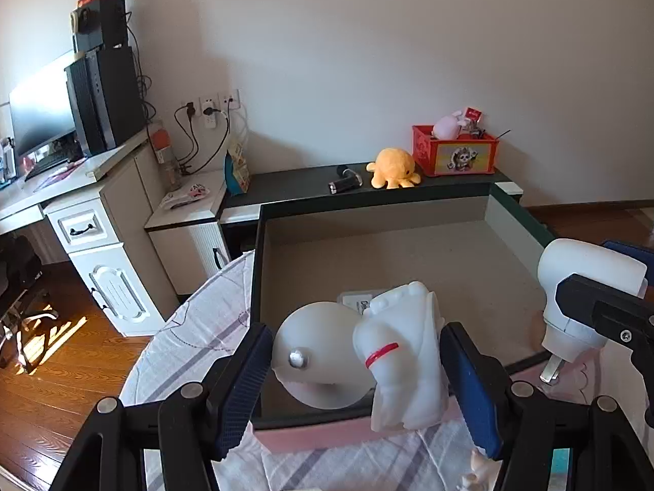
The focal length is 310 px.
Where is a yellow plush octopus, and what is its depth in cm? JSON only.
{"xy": [392, 168], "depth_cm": 110.0}
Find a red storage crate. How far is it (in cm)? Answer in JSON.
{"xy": [455, 150], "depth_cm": 117.9}
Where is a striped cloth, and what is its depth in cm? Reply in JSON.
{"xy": [198, 318], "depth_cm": 26.7}
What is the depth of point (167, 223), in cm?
95.9
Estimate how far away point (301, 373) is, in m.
0.098
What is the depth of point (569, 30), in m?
1.064
